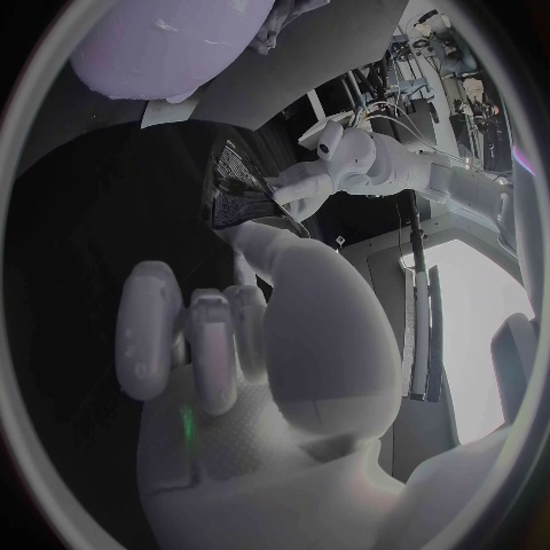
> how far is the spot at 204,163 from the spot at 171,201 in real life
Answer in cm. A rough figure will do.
Just about 31 centimeters.
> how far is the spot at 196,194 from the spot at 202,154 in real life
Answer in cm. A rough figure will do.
Just about 24 centimeters.
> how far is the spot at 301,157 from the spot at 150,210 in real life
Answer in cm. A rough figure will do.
Just about 292 centimeters.
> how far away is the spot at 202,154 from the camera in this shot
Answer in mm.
Maybe 719 millimeters.
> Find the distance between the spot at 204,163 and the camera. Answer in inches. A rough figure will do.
The spot at 204,163 sits about 28 inches away.
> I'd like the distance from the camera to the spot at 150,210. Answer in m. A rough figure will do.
Somewhere near 0.46 meters.
